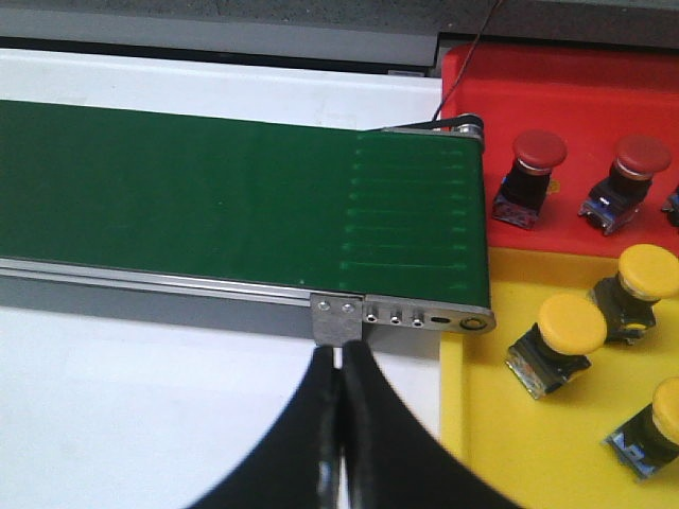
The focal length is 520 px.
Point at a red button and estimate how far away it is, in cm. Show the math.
Pixel: (541, 148)
Edges: (514, 148), (566, 148)
Apparent size = 566 - 514 = 52 px
Physical size ≈ 3.6 cm
Distance from the camera = focal length · physical size / apparent size = 520 · 3.6 / 52 = 36.0 cm
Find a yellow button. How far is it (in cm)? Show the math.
Pixel: (571, 323)
Edges: (538, 324), (605, 324)
Apparent size = 605 - 538 = 67 px
Physical size ≈ 3.6 cm
Distance from the camera = focal length · physical size / apparent size = 520 · 3.6 / 67 = 27.9 cm
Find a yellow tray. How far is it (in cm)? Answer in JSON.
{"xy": [538, 451], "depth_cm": 32.5}
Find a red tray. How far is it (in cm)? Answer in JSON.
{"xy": [592, 98], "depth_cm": 52.4}
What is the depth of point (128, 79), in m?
0.566
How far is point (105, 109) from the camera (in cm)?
42.6
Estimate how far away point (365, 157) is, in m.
0.388
